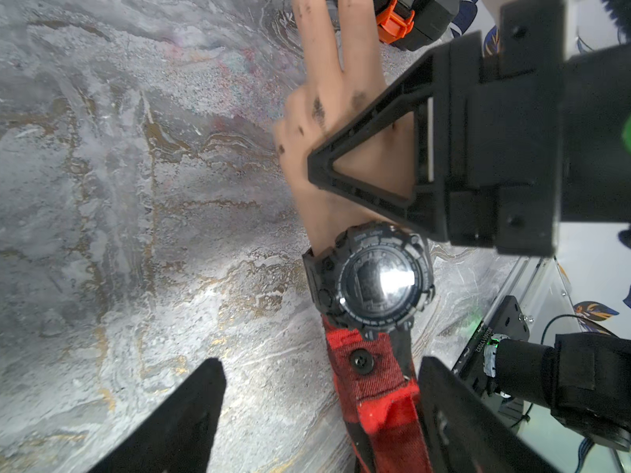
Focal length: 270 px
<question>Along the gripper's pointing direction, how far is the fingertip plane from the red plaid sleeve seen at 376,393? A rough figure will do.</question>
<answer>3 centimetres</answer>
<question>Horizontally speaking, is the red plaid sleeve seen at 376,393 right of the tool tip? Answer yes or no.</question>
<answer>Yes</answer>
